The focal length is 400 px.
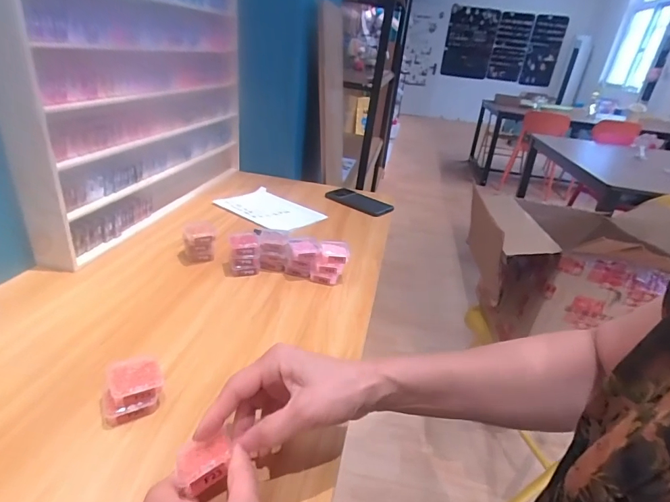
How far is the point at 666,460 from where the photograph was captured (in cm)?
17.4

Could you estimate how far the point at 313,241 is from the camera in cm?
64.7

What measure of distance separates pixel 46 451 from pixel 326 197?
735 millimetres

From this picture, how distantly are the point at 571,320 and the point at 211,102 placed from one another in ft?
3.099

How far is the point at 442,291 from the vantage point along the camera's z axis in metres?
2.109

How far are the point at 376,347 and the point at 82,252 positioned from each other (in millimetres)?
1239

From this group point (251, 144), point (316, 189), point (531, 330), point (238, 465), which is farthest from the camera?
point (251, 144)

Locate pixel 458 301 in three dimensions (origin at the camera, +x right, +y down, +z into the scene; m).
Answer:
(0.628, 0.256, 2.021)

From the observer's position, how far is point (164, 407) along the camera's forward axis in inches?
15.35

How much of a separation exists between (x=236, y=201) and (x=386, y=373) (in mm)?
646

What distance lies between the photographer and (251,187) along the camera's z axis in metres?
1.008

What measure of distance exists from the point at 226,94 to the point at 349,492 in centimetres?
108.2

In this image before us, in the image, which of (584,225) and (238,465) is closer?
(238,465)

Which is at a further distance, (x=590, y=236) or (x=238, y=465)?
(x=590, y=236)

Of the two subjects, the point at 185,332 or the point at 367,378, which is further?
the point at 185,332

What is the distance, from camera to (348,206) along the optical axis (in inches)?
36.46

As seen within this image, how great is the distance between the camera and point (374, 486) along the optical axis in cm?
109.4

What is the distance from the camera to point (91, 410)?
38.2 cm

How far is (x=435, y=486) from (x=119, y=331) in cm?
99.4

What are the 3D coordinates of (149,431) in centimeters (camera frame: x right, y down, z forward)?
(-17.1, 16.7, 36.7)

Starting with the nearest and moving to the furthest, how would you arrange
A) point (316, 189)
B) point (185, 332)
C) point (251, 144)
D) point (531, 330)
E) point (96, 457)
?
point (96, 457)
point (185, 332)
point (531, 330)
point (316, 189)
point (251, 144)

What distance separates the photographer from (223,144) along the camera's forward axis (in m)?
1.036

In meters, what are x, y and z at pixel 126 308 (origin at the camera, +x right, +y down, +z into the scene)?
(-0.279, 0.077, 0.532)
